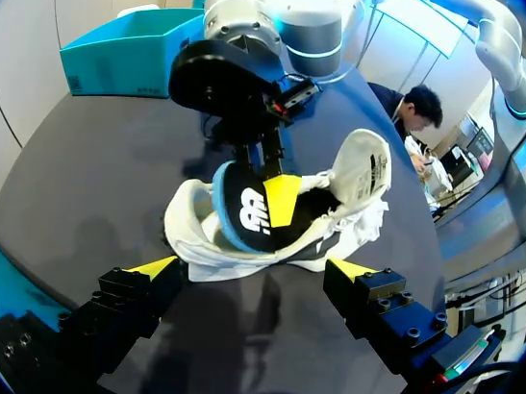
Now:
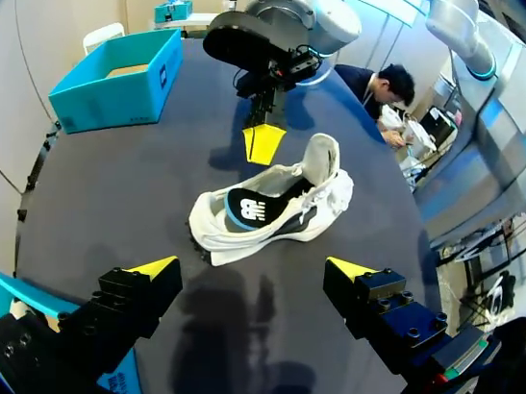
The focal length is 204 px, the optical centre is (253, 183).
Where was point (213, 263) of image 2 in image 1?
[191, 278]
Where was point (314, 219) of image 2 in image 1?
[334, 248]
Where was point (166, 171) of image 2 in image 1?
[162, 152]
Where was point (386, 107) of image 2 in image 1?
[409, 138]
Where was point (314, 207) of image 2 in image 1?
[338, 232]
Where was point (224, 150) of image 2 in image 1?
hidden
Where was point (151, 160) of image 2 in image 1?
[148, 137]
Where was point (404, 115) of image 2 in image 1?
[425, 150]
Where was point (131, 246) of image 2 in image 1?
[99, 231]
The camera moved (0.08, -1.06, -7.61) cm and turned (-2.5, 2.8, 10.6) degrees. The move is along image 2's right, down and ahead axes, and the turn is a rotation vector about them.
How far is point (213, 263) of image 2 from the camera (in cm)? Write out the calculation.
Same point in image 1: (191, 278)
Lens distortion: too large to triangulate
Depth by eye ≈ 27.8 cm
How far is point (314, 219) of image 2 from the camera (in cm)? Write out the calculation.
Same point in image 1: (334, 248)
Lens distortion: too large to triangulate
Depth by eye ≈ 29.8 cm
